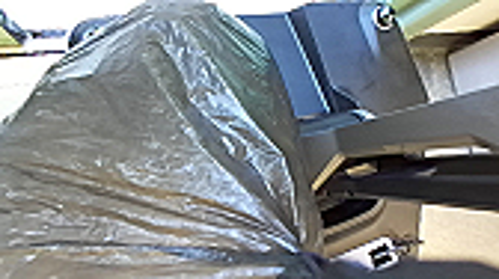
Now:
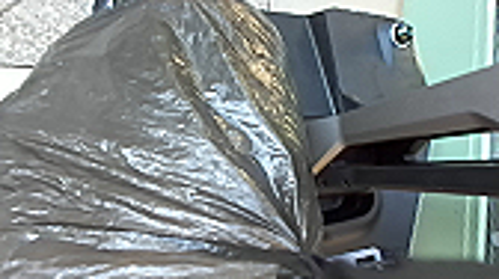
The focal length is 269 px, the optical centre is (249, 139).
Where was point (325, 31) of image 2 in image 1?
[306, 26]
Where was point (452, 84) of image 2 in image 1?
[452, 107]
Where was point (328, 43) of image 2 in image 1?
[311, 38]
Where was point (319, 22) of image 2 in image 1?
[299, 18]
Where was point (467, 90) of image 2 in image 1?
[468, 115]
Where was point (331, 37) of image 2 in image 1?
[313, 32]
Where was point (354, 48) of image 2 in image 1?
[339, 40]
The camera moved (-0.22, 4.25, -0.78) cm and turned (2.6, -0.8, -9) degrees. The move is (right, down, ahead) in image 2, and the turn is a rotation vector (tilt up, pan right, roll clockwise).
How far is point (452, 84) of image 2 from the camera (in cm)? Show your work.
In image 1: (452, 107)
Lens distortion: small
Without the rotation = (452, 107) rotated by (-2.6, 0.8, 9) degrees = (459, 152)
Parallax in y = 152 - 84 = 68 px
Pixels from centre = 152 - 139 = 13 px
Depth = (focal length × move down - pixels from centre × move ahead) / parallax = (269 × 4.25 - 13 × (-0.78)) / 68 = (1143.25 - (-10.14)) / 68 = 1153.39 / 68 = 17.0 cm
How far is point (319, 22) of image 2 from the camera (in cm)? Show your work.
In image 1: (299, 18)
Lens distortion: small
Without the rotation = (299, 18) rotated by (-2.6, 0.8, 9) degrees = (319, 41)
Parallax in y = 41 - 22 = 19 px
Pixels from centre = 41 - 139 = -98 px
Depth = (focal length × move down - pixels from centre × move ahead) / parallax = (269 × 4.25 - (-98) × (-0.78)) / 19 = (1143.25 - 76.44) / 19 = 1066.81 / 19 = 56.1 cm
